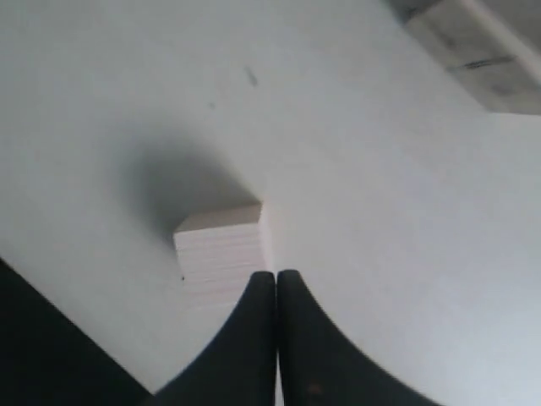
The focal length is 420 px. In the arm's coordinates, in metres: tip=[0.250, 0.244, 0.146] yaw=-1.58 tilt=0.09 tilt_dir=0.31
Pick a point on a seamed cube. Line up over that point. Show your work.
Seamed cube: pixel (473, 51)
Spot straight below the gripper: (275, 172)
Gap right in the picture ≈ 0.097 m
Gap up in the picture ≈ 0.077 m
Picture right, in the arm's axes = (cos(yaw), sin(yaw)) = (cos(-1.58), sin(-1.58)) = (-0.009, -1.000)
Picture up, in the arm's axes = (-sin(yaw), cos(yaw)) = (1.000, -0.009)
Move = gap right × picture right + gap up × picture up = 0.097 × (-0.009, -1.000) + 0.077 × (1.000, -0.009) = (0.076, -0.098) m
Goal = tip + move = (0.250, 0.244) + (0.076, -0.098) = (0.326, 0.146) m
Distance to move = √(0.076² + (-0.098)²) = 0.124 m
Lined up to begin with (within 0.02 m)? 0.124 ≥ 0.02, so no
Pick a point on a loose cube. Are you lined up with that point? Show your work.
Loose cube: pixel (221, 255)
Spot straight below the gripper: (275, 172)
Gap right in the picture ≈ -0.029 m
Gap up in the picture ≈ -0.035 m
Picture right, in the arm's axes = (cos(yaw), sin(yaw)) = (cos(-1.58), sin(-1.58)) = (-0.009, -1.000)
Picture up, in the arm's axes = (-sin(yaw), cos(yaw)) = (1.000, -0.009)
Move = gap right × picture right + gap up × picture up = -0.029 × (-0.009, -1.000) + (-0.035) × (1.000, -0.009) = (-0.035, 0.029) m
Goal = tip + move = (0.250, 0.244) + (-0.035, 0.029) = (0.215, 0.273) m
Distance to move = √((-0.035)² + 0.029²) = 0.045 m
Lined up (within 0.02 m)? 0.045 ≥ 0.02, so no
